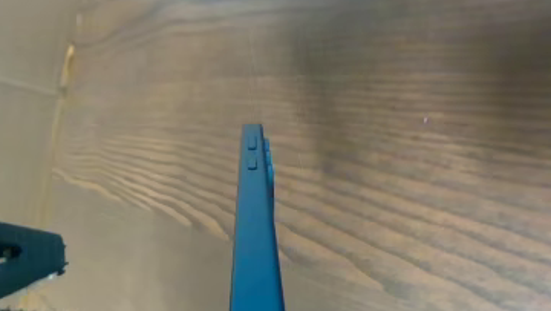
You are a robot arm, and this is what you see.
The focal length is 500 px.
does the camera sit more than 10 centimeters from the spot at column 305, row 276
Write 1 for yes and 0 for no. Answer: 1
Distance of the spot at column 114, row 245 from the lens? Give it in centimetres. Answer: approx. 57.4 centimeters
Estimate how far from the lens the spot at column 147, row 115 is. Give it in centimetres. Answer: approx. 57.2 centimeters
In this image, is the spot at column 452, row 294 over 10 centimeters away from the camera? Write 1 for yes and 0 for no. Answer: 1
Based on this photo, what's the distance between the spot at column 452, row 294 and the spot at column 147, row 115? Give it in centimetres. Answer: approx. 40.7 centimeters
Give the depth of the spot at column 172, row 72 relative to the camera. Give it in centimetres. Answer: approx. 54.7 centimeters
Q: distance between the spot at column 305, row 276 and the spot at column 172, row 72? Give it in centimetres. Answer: approx. 29.7 centimeters
